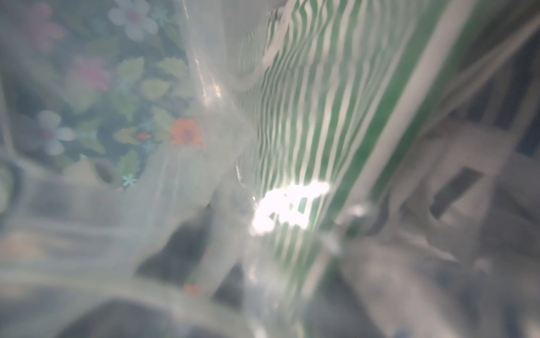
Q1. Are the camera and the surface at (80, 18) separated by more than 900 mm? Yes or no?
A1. No

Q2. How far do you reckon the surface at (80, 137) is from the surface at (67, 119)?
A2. 41 mm

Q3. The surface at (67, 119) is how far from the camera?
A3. 431 mm

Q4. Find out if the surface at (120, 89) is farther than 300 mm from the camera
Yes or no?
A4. Yes

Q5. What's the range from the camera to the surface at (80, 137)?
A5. 448 mm

